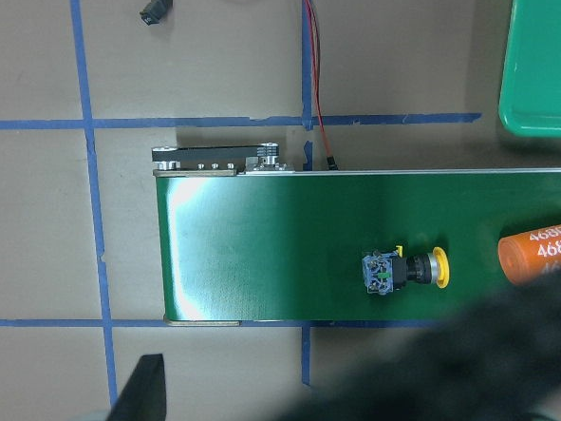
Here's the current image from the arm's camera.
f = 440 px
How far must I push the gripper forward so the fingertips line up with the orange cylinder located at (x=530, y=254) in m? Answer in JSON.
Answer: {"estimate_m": 0.240}
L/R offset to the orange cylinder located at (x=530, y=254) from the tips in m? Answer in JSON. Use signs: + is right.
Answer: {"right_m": 0.231}
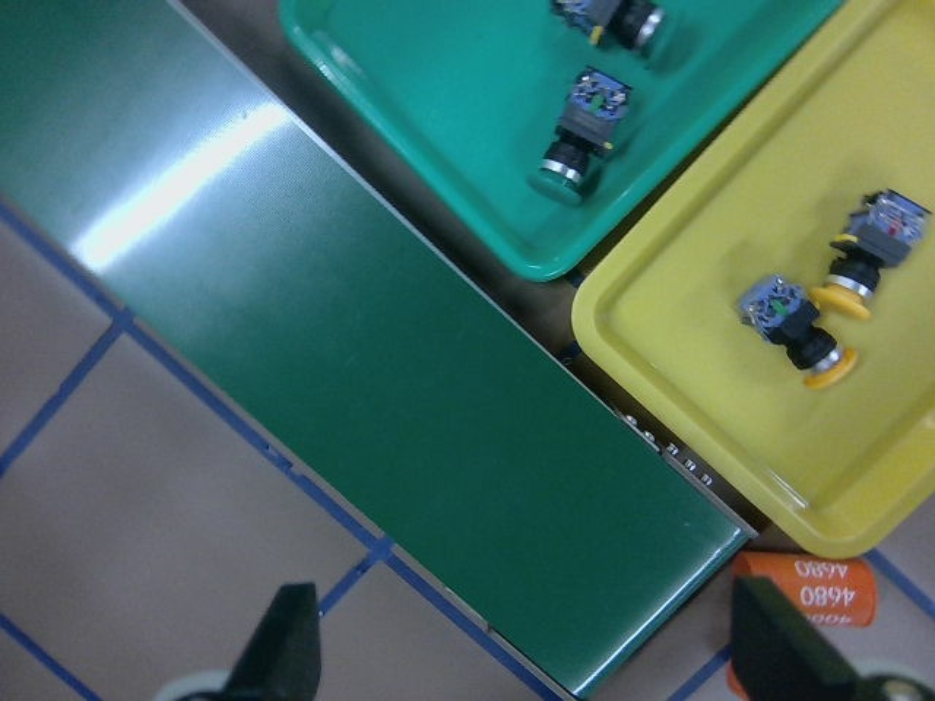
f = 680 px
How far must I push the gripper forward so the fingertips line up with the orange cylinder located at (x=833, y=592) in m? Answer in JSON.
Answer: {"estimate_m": 0.257}
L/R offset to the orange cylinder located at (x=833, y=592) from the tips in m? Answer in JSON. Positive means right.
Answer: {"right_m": 0.217}
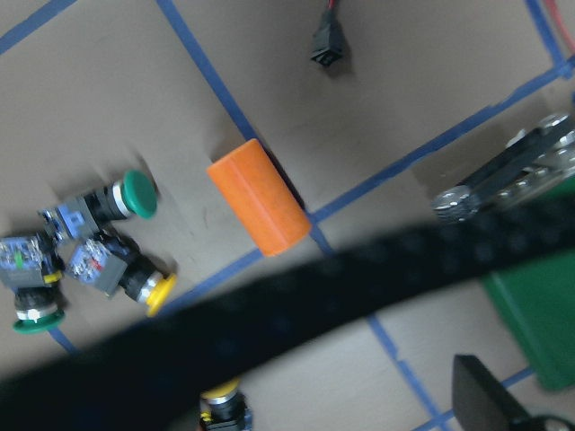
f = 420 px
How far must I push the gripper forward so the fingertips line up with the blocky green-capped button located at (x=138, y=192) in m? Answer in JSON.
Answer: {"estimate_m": 0.156}
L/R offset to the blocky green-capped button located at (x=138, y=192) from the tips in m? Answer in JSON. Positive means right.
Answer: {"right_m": -0.126}
